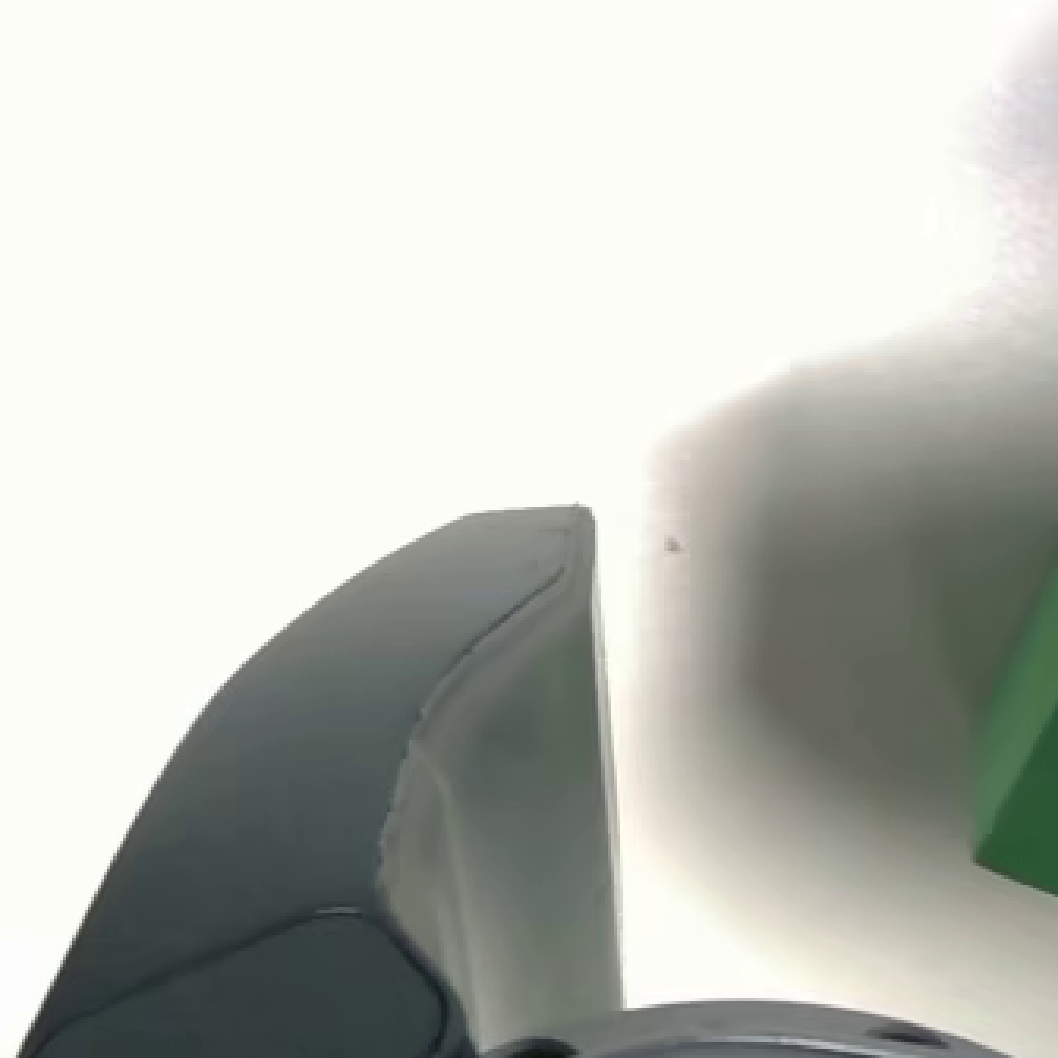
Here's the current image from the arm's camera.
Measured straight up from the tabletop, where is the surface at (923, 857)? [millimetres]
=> 0 mm
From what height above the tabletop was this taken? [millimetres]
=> 185 mm
